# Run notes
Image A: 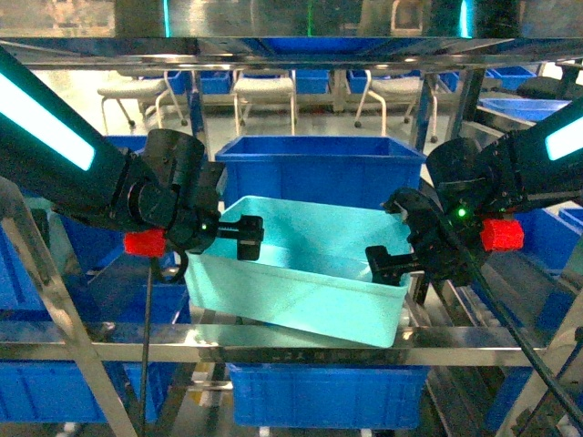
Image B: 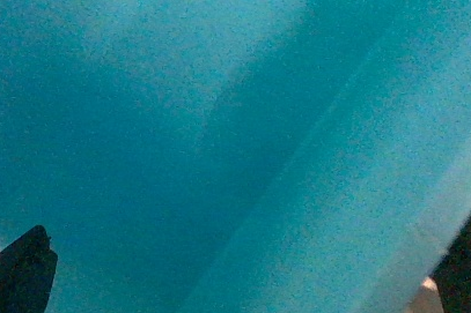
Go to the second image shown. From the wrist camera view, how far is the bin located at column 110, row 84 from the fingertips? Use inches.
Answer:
3
